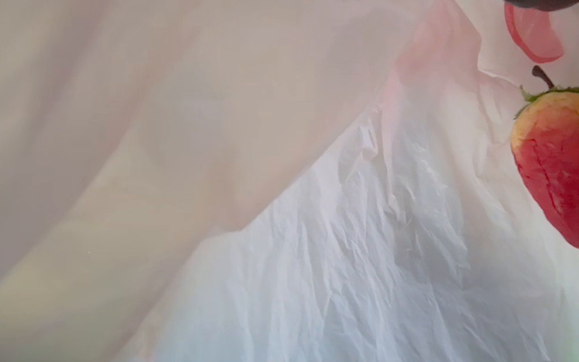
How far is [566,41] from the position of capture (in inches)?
7.31

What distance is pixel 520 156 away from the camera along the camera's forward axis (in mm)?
183

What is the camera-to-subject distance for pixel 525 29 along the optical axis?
203 mm

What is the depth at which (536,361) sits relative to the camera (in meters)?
0.217
